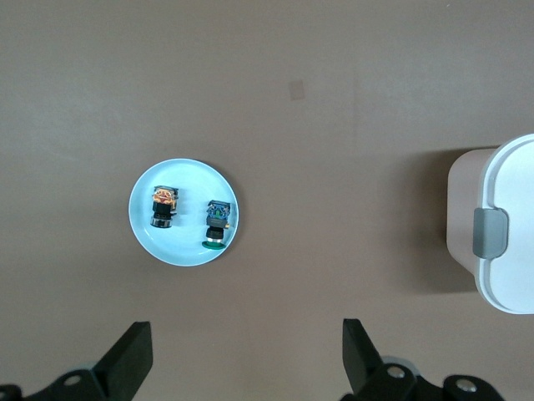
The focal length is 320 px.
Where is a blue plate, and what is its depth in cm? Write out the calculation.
Position in the image: (177, 246)
Endpoints: (128, 212), (238, 212)
Span in pixels = 238 − 128 = 110 px
Physical span ≈ 18.4 cm
Distance from the camera = focal length × physical span ÷ span in pixels = 320 × 18.4 ÷ 110 = 53.5 cm
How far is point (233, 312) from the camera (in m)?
0.592
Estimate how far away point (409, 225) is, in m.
0.558
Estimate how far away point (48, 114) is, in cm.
53.0
